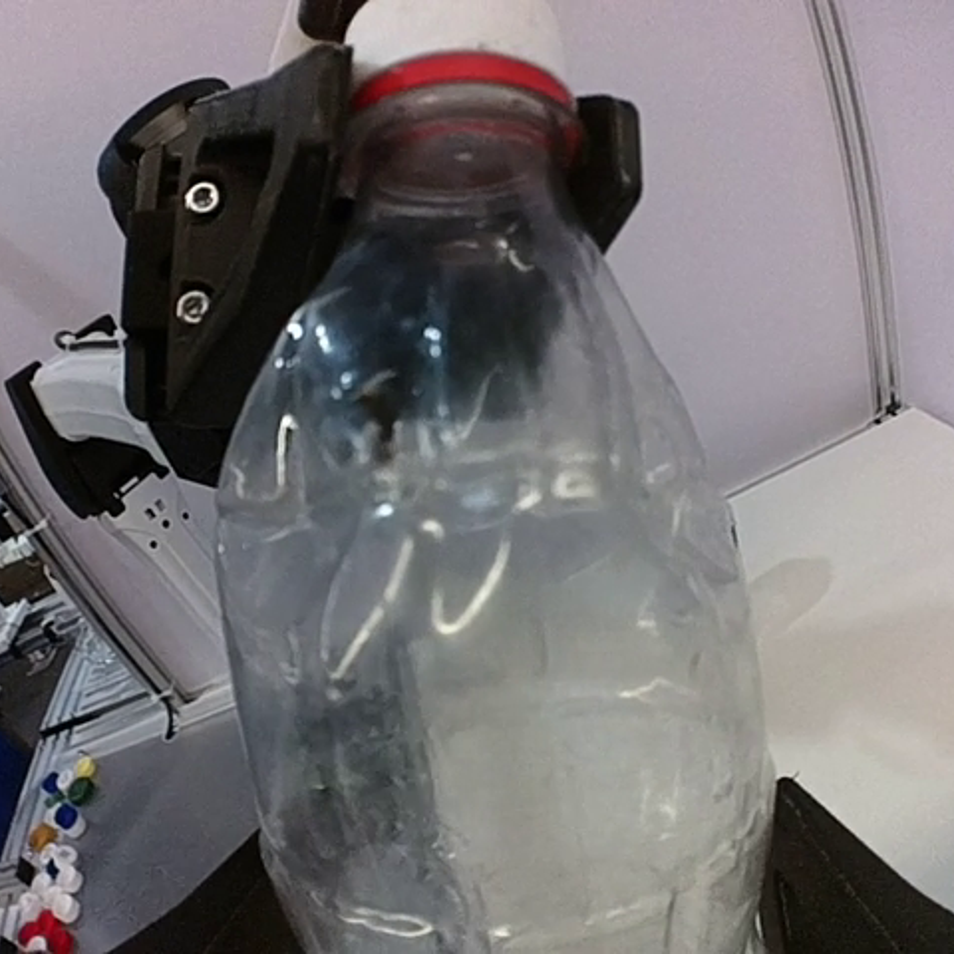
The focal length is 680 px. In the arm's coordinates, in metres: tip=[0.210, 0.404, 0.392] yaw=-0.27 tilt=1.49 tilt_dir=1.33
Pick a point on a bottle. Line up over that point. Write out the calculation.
Bottle: at (483, 595)
Where the gripper would land: (545, 824)
Gap right in the image ~ 0.012 m (as if seen from straight overhead; perspective puts the point's pixel left of the landing spot)
Gap up in the image ~ -0.010 m (as if seen from straight overhead; perspective puts the point's pixel above the landing spot)
Image right, in the arm's axes = (cos(yaw), sin(yaw)) = (cos(-0.27), sin(-0.27)) = (0.964, -0.267)
Image up, in the arm's axes = (-sin(yaw), cos(yaw)) = (0.267, 0.964)
Move = gap right * image right + gap up * image up = 0.012 * (0.964, -0.267) + (-0.010) * (0.267, 0.964) = (0.009, -0.013) m
New position = tip + move = (0.210, 0.404) + (0.009, -0.013) = (0.219, 0.391) m
Length of the move = sqrt(0.009**2 + (-0.013)**2) = 0.016 m
Lined up already (within 0.02 m)? 0.016 < 0.02, so yes
